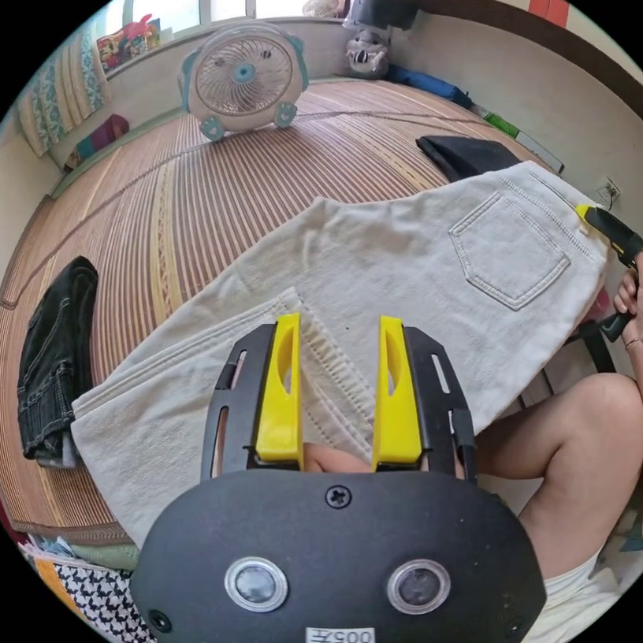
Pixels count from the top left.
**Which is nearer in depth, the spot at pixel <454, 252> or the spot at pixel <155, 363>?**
It looks like the spot at pixel <155, 363> is nearer.

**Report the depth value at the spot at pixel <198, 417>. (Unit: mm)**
I'd say 234 millimetres.

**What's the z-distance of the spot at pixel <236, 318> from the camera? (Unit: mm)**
280 millimetres or so.

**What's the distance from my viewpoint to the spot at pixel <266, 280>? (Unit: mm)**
About 298 millimetres from the camera.

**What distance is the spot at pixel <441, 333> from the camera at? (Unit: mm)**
I'd say 279 millimetres.

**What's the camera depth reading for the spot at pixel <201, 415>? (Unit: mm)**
I'd say 236 millimetres.

